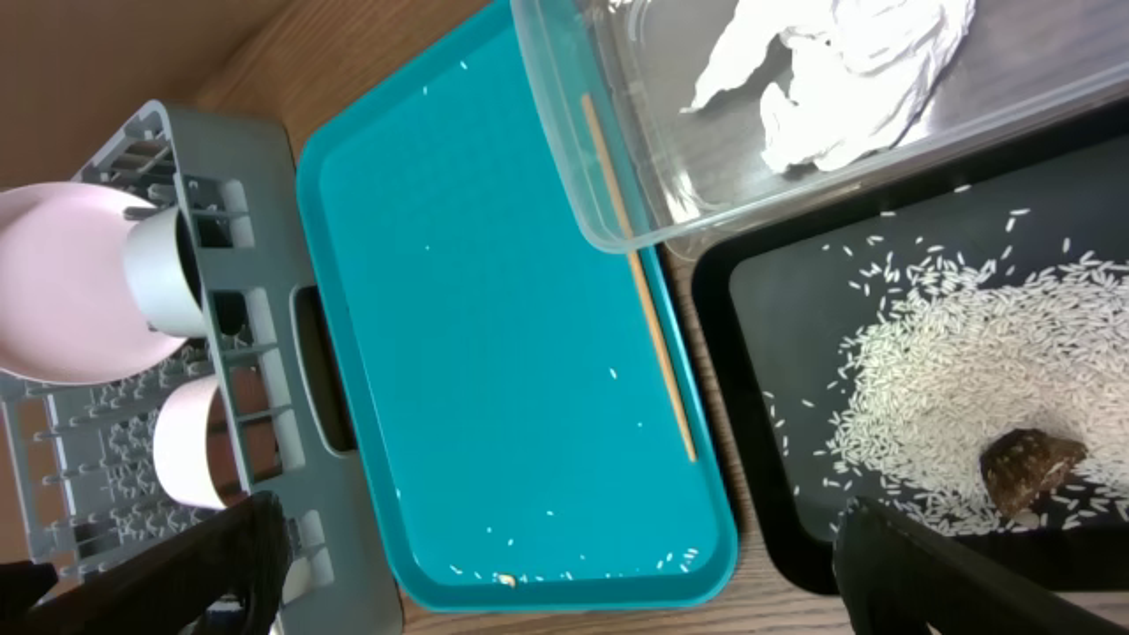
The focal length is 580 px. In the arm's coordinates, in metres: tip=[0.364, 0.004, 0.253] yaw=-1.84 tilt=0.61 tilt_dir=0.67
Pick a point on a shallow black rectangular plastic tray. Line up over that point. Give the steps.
Shallow black rectangular plastic tray: at (778, 302)
Spot straight below the gripper: (788, 344)
Offset right in the picture ≈ -0.006 m
Offset up in the picture ≈ 0.023 m
Picture right, in the arm's axes = (cos(yaw), sin(yaw)) = (cos(-1.84), sin(-1.84)) = (-0.266, -0.964)
Picture up, in the arm's axes = (-sin(yaw), cos(yaw)) = (0.964, -0.266)
Move = offset right × picture right + offset up × picture up = -0.006 × (-0.266, -0.964) + 0.023 × (0.964, -0.266) = (0.024, 0.000) m
Goal = tip + move = (0.364, 0.004) + (0.024, 0.000) = (0.388, 0.004) m
Distance to move = √(0.024² + 0.000²) = 0.024 m
Lined up before the move (within 0.02 m)? 0.024 ≥ 0.02, so no
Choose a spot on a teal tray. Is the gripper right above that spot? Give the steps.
Teal tray: at (538, 485)
Spot straight below the gripper: (788, 344)
Offset right in the picture ≈ -0.166 m
Offset up in the picture ≈ -0.115 m
Picture right, in the arm's axes = (cos(yaw), sin(yaw)) = (cos(-1.84), sin(-1.84)) = (-0.266, -0.964)
Picture up, in the arm's axes = (-sin(yaw), cos(yaw)) = (0.964, -0.266)
Move = offset right × picture right + offset up × picture up = -0.166 × (-0.266, -0.964) + (-0.115) × (0.964, -0.266) = (-0.067, 0.191) m
Goal = tip + move = (0.364, 0.004) + (-0.067, 0.191) = (0.297, 0.195) m
Distance to move = √((-0.067)² + 0.191²) = 0.202 m
Lined up (within 0.02 m)? 0.202 ≥ 0.02, so no
